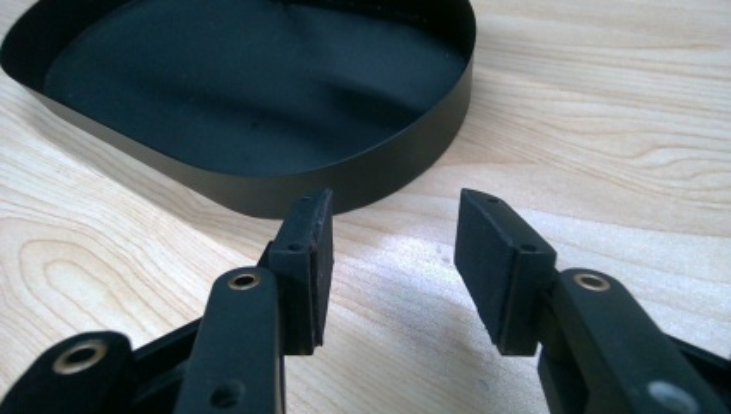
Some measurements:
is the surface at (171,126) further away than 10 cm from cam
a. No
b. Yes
b
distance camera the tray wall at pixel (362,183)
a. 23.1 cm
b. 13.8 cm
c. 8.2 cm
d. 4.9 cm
b
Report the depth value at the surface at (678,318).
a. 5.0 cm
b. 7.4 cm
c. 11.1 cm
c
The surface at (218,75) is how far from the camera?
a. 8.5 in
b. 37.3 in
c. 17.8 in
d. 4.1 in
a
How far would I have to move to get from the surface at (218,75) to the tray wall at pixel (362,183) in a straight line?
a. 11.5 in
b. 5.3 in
b
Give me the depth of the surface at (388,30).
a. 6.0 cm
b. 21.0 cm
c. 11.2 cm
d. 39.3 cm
b
